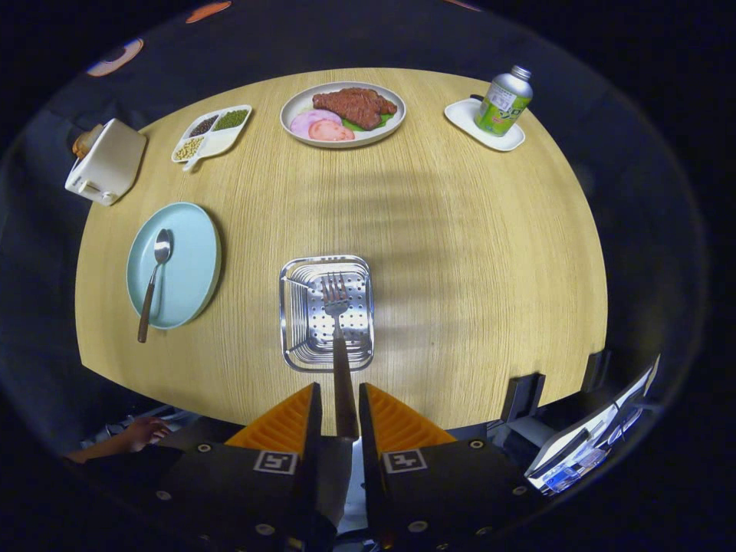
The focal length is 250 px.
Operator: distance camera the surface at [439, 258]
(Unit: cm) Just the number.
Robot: 29.9
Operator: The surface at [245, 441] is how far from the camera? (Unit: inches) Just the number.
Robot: 2.8
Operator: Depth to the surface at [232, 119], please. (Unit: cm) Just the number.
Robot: 32.7
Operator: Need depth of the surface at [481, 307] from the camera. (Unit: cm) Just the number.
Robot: 29.2
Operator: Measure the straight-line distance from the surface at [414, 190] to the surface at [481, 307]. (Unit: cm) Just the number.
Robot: 19.1
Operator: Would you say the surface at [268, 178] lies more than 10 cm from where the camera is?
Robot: Yes.
